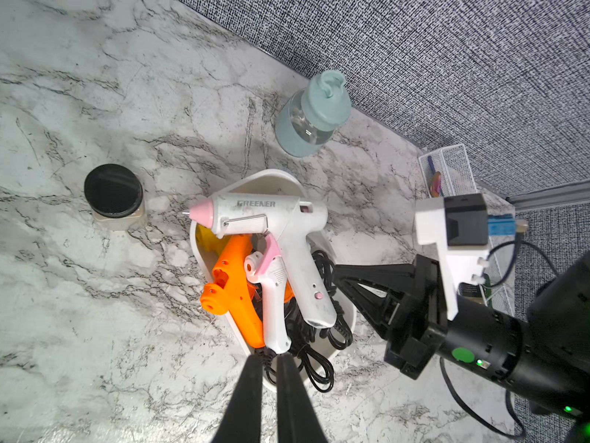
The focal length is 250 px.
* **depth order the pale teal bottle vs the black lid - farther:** the pale teal bottle
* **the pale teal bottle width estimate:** 2.9 in
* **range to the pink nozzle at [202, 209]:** 9.7 in
